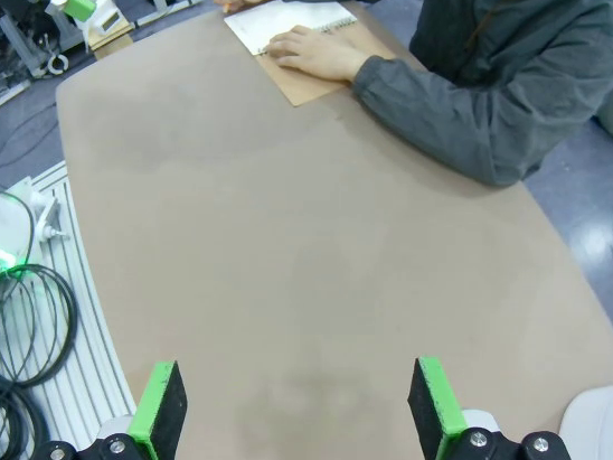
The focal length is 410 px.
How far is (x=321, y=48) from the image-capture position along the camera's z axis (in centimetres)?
59.2

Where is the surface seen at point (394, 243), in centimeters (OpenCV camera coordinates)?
(10.9, 1.6, 49.9)

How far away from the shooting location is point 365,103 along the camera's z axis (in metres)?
0.564

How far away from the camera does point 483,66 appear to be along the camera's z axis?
23.31 inches

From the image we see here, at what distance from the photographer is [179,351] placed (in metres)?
0.447

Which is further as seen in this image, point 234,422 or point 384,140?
point 384,140

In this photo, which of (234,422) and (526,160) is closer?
(234,422)

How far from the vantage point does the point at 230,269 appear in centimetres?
48.9

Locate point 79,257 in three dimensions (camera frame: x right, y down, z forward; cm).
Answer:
(-40.4, 4.5, 64.8)

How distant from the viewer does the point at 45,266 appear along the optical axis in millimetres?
640

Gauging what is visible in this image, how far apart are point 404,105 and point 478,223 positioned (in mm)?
184

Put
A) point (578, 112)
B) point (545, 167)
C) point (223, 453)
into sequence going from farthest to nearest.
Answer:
point (545, 167), point (578, 112), point (223, 453)

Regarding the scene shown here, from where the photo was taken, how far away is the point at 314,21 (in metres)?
0.681

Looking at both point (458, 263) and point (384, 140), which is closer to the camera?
point (458, 263)

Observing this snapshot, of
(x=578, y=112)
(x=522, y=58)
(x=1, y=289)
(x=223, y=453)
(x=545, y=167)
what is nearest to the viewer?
(x=223, y=453)

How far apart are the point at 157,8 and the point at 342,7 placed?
6.134 feet

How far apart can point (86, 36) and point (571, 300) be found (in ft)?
6.385

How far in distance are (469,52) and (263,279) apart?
1.665 feet

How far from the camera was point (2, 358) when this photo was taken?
22.30 inches

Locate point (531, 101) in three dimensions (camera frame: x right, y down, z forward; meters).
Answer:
(0.284, -0.166, 0.444)

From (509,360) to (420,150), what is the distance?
30.9 centimetres

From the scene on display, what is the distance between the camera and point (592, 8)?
0.383 m

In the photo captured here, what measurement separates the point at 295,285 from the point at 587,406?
15.16 inches
